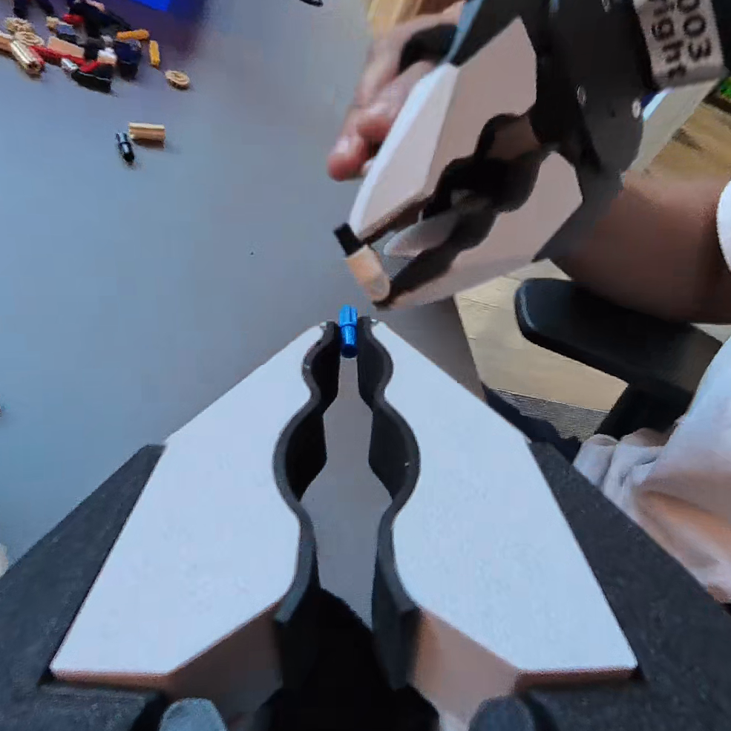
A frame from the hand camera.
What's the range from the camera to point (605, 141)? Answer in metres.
Maybe 0.231m.
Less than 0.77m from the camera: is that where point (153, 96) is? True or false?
true
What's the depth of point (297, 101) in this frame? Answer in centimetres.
It's 39.5cm away.
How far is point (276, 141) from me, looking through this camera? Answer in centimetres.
The camera is 34.9cm from point (276, 141).
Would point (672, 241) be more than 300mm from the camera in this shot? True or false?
true
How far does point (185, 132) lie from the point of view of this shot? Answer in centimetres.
It's roughly 31.7cm from the lens.
